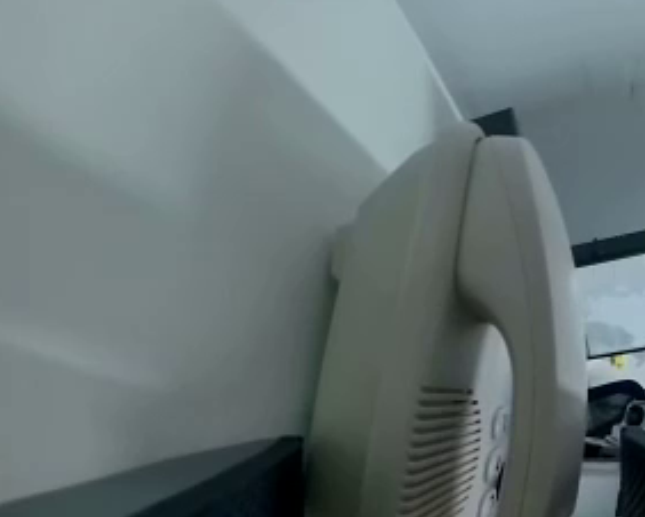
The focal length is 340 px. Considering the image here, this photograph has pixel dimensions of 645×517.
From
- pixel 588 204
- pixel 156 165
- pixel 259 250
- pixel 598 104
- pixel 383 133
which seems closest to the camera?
pixel 156 165

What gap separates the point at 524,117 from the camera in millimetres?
551

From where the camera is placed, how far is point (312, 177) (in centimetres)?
17.0

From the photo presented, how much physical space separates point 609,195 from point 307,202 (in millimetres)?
883

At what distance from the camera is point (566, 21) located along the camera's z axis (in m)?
0.371

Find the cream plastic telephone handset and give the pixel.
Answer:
(426, 474)

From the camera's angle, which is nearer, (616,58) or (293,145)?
(293,145)

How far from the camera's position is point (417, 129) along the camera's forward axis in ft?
0.878

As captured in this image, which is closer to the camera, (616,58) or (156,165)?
(156,165)

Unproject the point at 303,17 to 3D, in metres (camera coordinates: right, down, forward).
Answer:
(-0.019, -0.130, 0.178)

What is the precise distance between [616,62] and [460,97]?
28.4 cm

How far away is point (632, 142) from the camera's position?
50.8 cm

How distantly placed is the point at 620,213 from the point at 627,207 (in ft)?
0.115

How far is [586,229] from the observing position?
80.9 cm

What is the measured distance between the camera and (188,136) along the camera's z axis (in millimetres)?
128

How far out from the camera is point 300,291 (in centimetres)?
15.2

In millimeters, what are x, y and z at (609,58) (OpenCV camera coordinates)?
(432, -351, 387)

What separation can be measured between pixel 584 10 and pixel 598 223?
66.0cm
